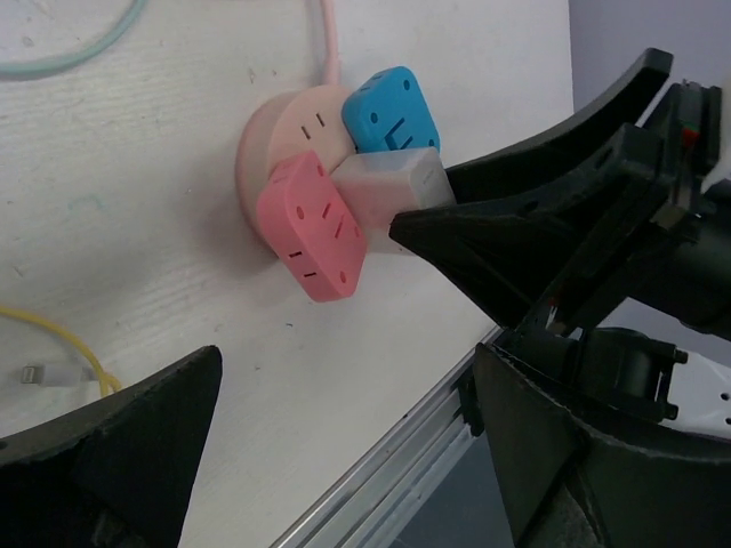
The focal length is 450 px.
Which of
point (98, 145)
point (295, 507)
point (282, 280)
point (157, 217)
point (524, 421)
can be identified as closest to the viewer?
point (524, 421)

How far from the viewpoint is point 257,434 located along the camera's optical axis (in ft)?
0.858

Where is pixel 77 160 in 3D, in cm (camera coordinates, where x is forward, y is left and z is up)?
(18.2, 12.2, 4.8)

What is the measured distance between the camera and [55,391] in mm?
185

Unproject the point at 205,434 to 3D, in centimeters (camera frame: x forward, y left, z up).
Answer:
(13.1, 5.0, -4.6)

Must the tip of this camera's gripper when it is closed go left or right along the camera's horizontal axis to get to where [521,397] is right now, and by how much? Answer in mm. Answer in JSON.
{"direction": "right", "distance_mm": 43}

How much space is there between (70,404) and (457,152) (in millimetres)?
324

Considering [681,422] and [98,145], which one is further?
[681,422]

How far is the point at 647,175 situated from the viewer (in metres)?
0.130

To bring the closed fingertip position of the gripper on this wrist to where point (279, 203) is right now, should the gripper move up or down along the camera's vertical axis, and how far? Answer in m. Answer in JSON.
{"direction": "up", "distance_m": 0.055}

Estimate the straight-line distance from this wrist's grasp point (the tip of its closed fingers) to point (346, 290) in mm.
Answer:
71

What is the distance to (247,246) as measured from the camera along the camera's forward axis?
244 mm

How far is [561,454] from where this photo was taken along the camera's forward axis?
84mm

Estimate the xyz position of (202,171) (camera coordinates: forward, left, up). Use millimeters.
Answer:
(222, 85, 53)

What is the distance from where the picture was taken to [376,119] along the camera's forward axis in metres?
0.245

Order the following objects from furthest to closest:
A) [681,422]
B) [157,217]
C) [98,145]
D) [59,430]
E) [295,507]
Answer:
[681,422] > [295,507] > [157,217] > [98,145] > [59,430]

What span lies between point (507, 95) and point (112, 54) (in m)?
0.359

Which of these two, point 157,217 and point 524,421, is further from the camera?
point 157,217

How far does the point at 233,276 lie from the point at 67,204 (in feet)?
0.272

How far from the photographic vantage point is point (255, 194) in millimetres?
229

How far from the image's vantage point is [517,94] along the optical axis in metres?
0.452

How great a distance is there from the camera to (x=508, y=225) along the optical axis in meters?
0.179

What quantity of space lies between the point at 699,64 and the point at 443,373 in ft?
1.534

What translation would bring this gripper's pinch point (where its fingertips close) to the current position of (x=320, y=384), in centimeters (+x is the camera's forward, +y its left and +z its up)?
(14.7, 2.7, -4.6)

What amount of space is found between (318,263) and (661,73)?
0.153 m

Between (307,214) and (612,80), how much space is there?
54.6 centimetres

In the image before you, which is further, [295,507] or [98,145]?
[295,507]
